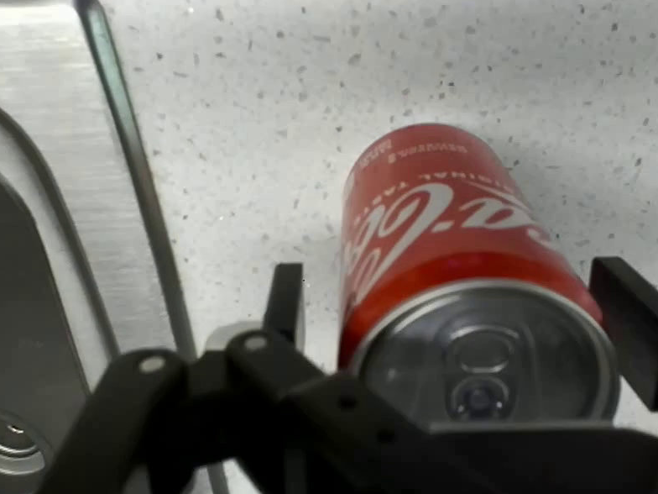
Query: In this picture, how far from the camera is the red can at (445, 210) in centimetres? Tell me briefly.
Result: Seen from the camera, the red can at (445, 210) lies at a depth of 14.5 cm.
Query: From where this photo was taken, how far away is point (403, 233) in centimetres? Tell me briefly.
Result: The camera sees point (403, 233) at a depth of 14.3 cm.
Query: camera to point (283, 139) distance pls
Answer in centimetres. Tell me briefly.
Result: Point (283, 139) lies at roughly 22.0 cm from the camera.
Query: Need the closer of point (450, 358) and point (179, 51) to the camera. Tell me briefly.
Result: Of point (450, 358) and point (179, 51), the camera is closer to point (450, 358).
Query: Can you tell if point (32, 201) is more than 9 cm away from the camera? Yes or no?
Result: yes
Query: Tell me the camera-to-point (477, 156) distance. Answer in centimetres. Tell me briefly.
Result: Point (477, 156) is at a depth of 18.5 cm.
